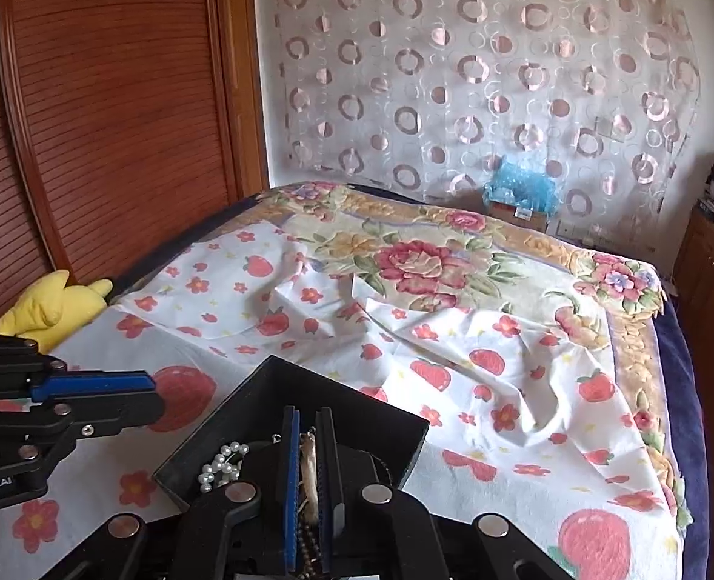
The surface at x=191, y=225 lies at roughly 1.140 m from the camera.
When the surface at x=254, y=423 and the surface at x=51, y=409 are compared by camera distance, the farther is the surface at x=254, y=423.
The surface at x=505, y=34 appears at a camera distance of 1.381 m.
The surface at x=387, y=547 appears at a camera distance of 0.063 m.
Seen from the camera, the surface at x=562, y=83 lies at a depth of 1.398 m.
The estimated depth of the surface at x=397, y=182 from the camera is 2.041 m.
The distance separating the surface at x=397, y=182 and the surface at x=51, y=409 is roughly 2.076 m.
